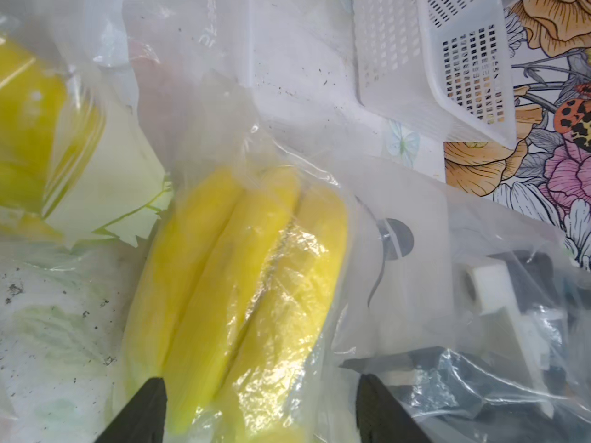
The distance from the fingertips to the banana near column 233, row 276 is 6.7 cm.
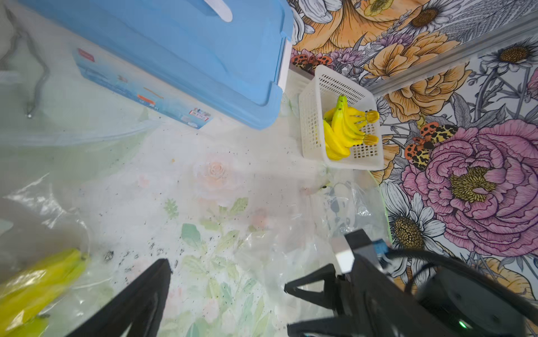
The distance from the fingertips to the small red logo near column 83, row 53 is 29.2 cm.
